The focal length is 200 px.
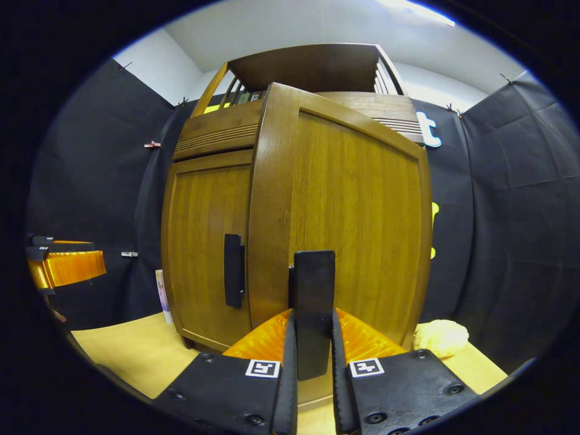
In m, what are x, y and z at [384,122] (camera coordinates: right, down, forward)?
(0.167, -0.200, 0.286)

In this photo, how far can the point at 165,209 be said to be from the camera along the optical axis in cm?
38.3

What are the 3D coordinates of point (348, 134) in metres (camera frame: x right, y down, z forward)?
(0.058, -0.098, 0.177)

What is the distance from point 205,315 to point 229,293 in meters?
0.137

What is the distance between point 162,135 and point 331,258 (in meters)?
1.308

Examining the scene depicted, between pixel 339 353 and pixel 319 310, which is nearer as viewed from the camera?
pixel 339 353

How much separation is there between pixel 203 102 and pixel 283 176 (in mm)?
568

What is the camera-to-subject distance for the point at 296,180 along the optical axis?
0.158 meters

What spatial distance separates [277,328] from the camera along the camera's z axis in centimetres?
10.4

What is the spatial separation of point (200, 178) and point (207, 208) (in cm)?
7.9

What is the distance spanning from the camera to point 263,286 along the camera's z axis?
0.480ft

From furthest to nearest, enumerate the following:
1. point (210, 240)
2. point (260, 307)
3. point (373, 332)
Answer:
1. point (210, 240)
2. point (260, 307)
3. point (373, 332)

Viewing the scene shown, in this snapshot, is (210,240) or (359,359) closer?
(359,359)

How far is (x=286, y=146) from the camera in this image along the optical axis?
155 millimetres

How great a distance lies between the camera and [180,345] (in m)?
0.415

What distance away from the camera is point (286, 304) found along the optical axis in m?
0.146

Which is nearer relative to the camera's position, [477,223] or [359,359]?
[359,359]

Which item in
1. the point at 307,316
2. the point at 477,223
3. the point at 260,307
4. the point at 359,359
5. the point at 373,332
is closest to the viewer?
the point at 359,359

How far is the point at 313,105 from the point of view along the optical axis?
0.536 feet

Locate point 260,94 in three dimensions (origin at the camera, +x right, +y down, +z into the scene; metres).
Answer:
(-0.143, -0.584, 0.657)

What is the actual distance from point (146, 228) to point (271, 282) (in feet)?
3.231

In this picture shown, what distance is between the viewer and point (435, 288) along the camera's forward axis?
0.746 m

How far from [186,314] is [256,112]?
557 millimetres
